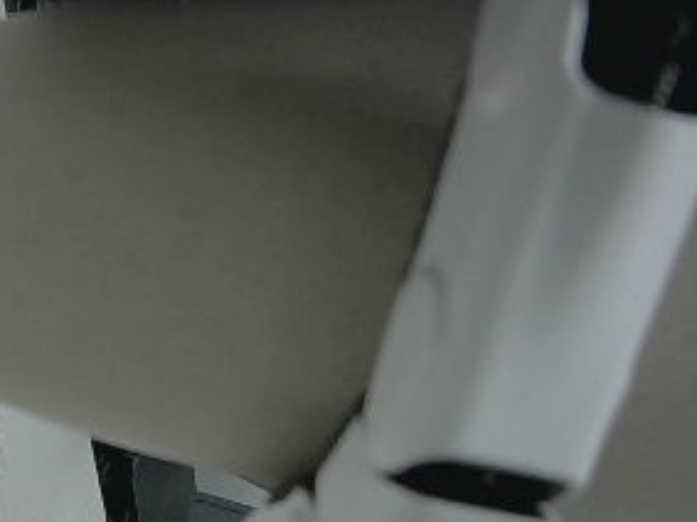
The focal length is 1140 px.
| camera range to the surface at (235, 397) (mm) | 118 |
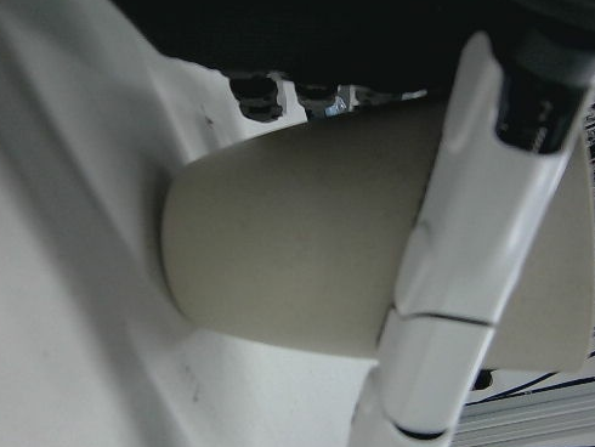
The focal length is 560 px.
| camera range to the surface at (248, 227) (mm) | 124 |
